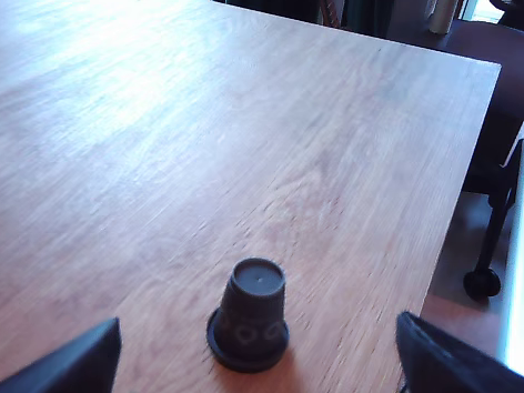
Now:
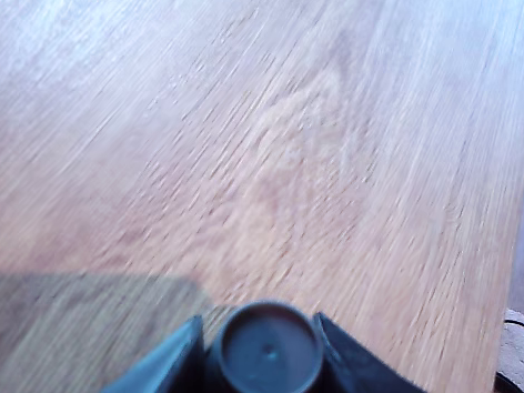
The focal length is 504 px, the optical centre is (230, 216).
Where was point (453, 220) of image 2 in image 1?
[393, 249]
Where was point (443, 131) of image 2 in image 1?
[390, 202]
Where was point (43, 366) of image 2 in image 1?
[135, 312]
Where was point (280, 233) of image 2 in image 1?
[277, 254]
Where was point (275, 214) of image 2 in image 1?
[274, 245]
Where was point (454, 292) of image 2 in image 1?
[390, 286]
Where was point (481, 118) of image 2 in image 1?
[418, 195]
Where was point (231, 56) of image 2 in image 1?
[251, 165]
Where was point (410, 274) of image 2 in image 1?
[360, 277]
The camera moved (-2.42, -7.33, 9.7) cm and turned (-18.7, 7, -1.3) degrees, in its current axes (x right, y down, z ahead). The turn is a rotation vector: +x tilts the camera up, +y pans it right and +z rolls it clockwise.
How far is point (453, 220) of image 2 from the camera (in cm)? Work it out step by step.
Same point in image 1: (393, 249)
Lens distortion: small
Corrected for the turn = (393, 249) rotated by (18.7, -7, 1.3) degrees = (332, 86)
Parallax in y = 86 − 220 = -134 px
Pixels from centre = 86 − 216 = -130 px
Depth = (focal length × move down − pixels from centre × move ahead) ÷ parallax = (504 × (-7.33) − (-130) × 9.7) ÷ (-134) = (-3694.32 − (-1261)) ÷ (-134) = -2433.32 ÷ (-134) = 18.2 cm
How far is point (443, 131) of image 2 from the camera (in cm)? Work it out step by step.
Same point in image 1: (390, 202)
Lens distortion: small
Corrected for the turn = (390, 202) rotated by (18.7, -7, 1.3) degrees = (334, 36)
Parallax in x = 334 − 443 = -109 px
Pixels from centre = 334 − 230 = 104 px
Depth = (focal length × move right − pixels from centre × move ahead) ÷ parallax = (504 × (-2.42) − 104 × 9.7) ÷ (-109) = (-1219.68 − 1008.8) ÷ (-109) = -2228.48 ÷ (-109) = 20.4 cm
